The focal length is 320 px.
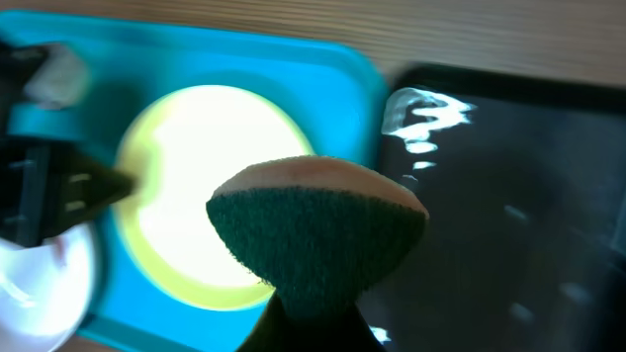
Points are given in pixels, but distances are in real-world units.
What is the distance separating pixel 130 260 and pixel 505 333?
331 millimetres

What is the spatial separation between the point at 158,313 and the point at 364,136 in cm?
25.5

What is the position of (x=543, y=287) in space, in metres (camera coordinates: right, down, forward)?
(0.166, 0.080, 0.230)

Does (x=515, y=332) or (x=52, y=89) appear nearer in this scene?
(x=52, y=89)

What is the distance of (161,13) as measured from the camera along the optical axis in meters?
0.285

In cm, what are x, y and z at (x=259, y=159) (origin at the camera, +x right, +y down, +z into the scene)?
(-4.4, -1.3, 26.3)

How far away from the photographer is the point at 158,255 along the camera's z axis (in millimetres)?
297

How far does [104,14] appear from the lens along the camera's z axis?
298 millimetres

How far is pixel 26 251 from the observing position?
1.074 feet

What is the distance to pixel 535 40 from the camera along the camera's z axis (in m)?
0.224

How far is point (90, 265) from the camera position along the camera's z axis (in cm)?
30.6

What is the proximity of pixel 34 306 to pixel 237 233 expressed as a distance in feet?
1.266

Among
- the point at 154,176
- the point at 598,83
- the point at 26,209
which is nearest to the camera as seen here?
the point at 26,209

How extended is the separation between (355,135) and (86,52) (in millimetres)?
271

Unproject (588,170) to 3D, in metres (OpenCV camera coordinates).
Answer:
(0.189, -0.004, 0.219)

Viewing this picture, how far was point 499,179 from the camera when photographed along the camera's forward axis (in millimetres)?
232

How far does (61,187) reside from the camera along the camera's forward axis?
0.700 feet

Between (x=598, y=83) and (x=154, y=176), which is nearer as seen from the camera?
(x=598, y=83)

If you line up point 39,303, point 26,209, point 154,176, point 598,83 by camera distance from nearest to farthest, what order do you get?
point 26,209
point 598,83
point 154,176
point 39,303

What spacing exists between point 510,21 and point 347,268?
0.243m

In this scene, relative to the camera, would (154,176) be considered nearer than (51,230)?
No

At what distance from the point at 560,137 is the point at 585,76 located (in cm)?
4.4

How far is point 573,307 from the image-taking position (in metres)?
0.227
